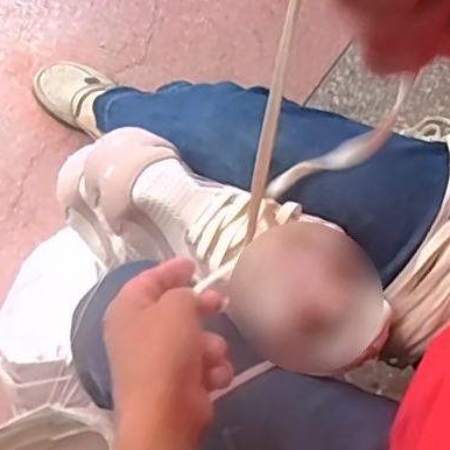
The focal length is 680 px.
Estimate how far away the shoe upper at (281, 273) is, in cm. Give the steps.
Opposite edges: (67, 160), (382, 339)
Actual span ≈ 28.1 cm
Apparent span = √((382 - 67)² + (339 - 160)²) = 362 px
Distance from the camera = focal length · actual span / apparent span = 680 · 28.1 / 362 = 52.8 cm
